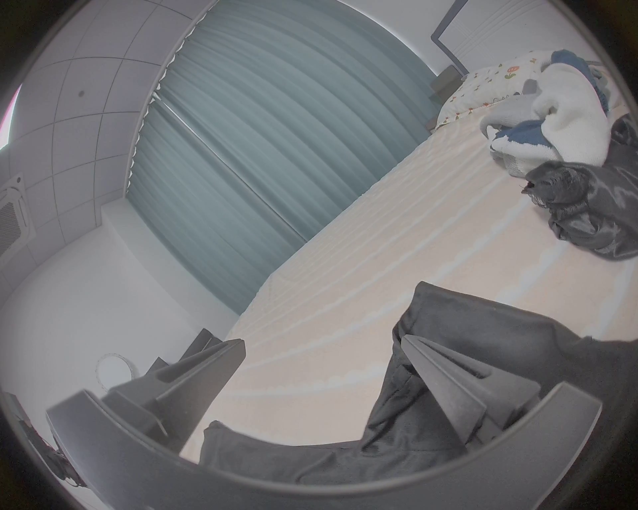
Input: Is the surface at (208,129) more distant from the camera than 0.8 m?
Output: yes
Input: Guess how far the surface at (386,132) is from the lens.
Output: 1.02 m
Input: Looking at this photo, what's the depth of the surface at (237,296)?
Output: 2.12 m
